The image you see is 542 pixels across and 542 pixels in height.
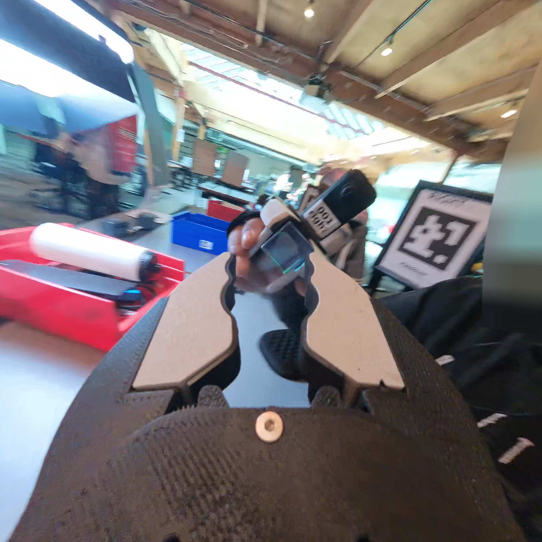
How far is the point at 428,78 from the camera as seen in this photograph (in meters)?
3.85

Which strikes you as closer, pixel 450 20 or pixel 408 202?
pixel 408 202

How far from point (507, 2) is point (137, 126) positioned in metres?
3.87

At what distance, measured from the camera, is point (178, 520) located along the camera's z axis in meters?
0.04

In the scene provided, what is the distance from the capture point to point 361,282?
1050 millimetres

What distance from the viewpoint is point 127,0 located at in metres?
3.69

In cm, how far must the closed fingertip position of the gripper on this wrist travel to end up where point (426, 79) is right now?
566.1

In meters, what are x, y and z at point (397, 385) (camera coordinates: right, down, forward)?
(0.035, 0.031, 0.062)

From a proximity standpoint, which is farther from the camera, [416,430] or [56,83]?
[56,83]

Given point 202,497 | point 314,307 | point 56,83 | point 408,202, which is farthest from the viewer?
point 408,202

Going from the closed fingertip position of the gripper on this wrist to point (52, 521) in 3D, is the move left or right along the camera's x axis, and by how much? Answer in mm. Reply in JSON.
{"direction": "left", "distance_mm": 38}

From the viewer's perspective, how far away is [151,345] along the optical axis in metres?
0.07

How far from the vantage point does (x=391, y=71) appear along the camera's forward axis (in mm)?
4006

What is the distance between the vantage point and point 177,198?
4.96 meters

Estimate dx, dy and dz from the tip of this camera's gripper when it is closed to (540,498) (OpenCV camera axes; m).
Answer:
(0.248, 0.218, 0.065)

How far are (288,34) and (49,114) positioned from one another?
5065 millimetres

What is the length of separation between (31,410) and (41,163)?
3.71m

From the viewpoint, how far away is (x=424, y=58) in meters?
3.34

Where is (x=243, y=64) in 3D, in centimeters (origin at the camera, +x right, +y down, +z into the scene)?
(-51.4, -386.0, 424.5)

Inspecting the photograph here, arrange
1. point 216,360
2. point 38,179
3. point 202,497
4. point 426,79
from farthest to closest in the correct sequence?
1. point 426,79
2. point 38,179
3. point 216,360
4. point 202,497

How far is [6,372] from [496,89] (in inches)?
223.86

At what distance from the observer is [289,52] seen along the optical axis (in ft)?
13.47

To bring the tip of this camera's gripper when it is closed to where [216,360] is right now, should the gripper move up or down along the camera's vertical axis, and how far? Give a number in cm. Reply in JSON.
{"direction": "down", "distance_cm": 3.6}

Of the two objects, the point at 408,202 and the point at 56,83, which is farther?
the point at 408,202

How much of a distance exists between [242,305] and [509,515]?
0.58 m

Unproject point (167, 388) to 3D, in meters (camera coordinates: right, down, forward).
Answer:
(-0.028, 0.032, 0.061)

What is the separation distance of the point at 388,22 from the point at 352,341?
475.7 centimetres
